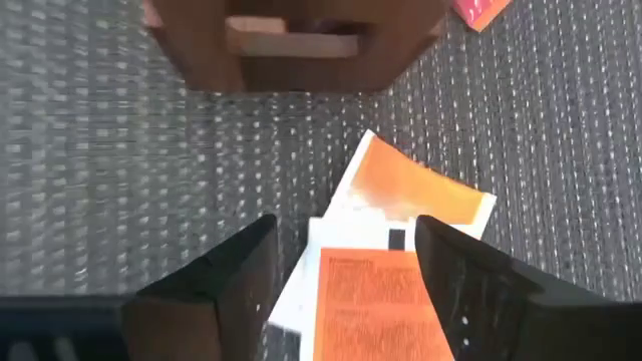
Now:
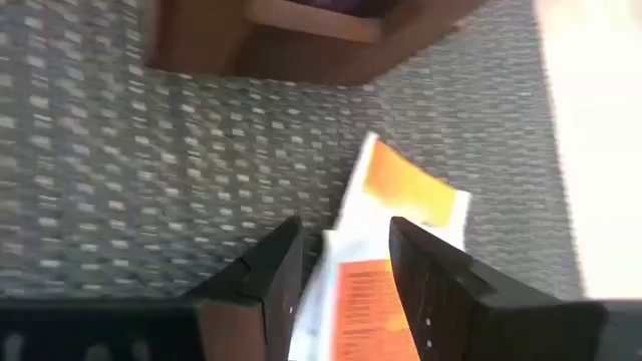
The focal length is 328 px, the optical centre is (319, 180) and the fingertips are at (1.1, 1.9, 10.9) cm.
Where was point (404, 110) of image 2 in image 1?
[425, 113]
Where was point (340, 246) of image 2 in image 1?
[325, 233]
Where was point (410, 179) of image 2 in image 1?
[409, 176]
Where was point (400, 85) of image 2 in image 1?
[424, 87]
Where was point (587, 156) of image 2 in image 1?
out of view
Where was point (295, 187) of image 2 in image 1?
[302, 184]
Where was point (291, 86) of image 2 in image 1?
[309, 96]
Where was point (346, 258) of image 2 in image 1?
[332, 244]
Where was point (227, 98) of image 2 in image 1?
[251, 110]
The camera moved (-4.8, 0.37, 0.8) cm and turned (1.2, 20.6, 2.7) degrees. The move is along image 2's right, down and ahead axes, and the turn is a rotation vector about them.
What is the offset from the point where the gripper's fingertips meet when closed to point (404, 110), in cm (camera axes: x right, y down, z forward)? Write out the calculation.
Match in image 1: (425, 113)
Lens distortion: small
Without the rotation = (425, 113) rotated by (-1.2, -20.6, -2.7) degrees = (301, 121)
Shift in x = 301 − 404 = -103 px
Pixels from centre = 301 − 319 = -18 px
Depth = (focal length × move right − pixels from centre × move ahead) ÷ shift = (328 × (-4.8) − (-18) × 0.8) ÷ (-103) = (-1574.4 − (-14.4)) ÷ (-103) = -1560 ÷ (-103) = 15.1 cm
Right of the camera = (x − centre x) × depth ÷ focal length = (404 − 319) × 15.1 ÷ 328 = 3.9 cm
Down from the camera = (y − centre y) × depth ÷ focal length = (110 − 180) × 15.1 ÷ 328 = -3.2 cm
From the fingertips = (right, down, depth) − fingertips = (3.9, -3.2, 15.1) − (1.1, 1.9, 10.9) = (2.8, -5.1, 4.2) cm
Would the fingertips close on that exact spot? no
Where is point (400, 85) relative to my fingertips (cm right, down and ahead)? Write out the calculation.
Match in image 1: (424, 87)
Lens distortion: small
Without the rotation = (424, 87) rotated by (-1.2, -20.6, -2.7) degrees = (298, 96)
Shift in x = 298 − 400 = -102 px
Pixels from centre = 298 − 319 = -21 px
Depth = (focal length × move right − pixels from centre × move ahead) ÷ shift = (328 × (-4.8) − (-21) × 0.8) ÷ (-102) = (-1574.4 − (-16.8)) ÷ (-102) = -1557.6 ÷ (-102) = 15.3 cm
Right of the camera = (x − centre x) × depth ÷ focal length = (400 − 319) × 15.3 ÷ 328 = 3.8 cm
Down from the camera = (y − centre y) × depth ÷ focal length = (85 − 180) × 15.3 ÷ 328 = -4.4 cm
From the fingertips = (right, down, depth) − fingertips = (3.8, -4.4, 15.3) − (1.1, 1.9, 10.9) = (2.7, -6.3, 4.4) cm
Would the fingertips close on that exact spot? no
